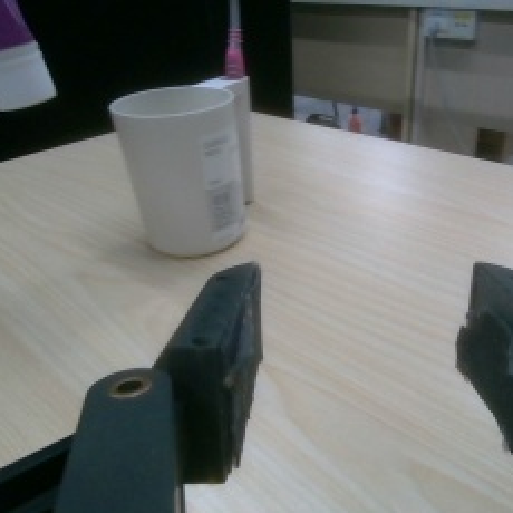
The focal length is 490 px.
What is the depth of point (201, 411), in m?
0.072
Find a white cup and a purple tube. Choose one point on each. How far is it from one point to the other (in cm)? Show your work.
White cup: at (175, 121), depth ≈ 27.3 cm
Purple tube: at (1, 50), depth ≈ 19.7 cm
Gap in the image plane ≈ 4.9 cm
Depth gap = 27.3 − 19.7 = 7.6 cm
Total distance = √(gap in the image plane² + depth gap²) = √(4.9² + 7.6²) = 9.0 cm
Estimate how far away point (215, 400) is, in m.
0.072
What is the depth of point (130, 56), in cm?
109.2
